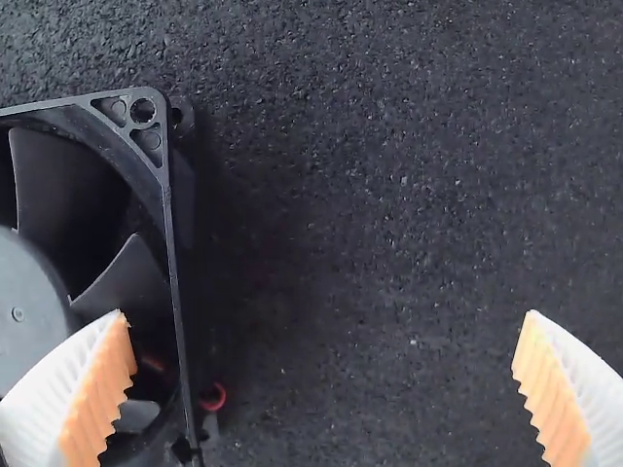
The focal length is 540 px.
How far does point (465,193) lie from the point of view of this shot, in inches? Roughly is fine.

5

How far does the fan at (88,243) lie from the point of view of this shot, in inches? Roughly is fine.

4

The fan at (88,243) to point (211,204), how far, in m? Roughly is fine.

0.03

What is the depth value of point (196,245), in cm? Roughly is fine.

13

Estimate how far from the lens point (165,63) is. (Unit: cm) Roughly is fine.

12

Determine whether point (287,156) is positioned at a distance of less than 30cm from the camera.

Yes

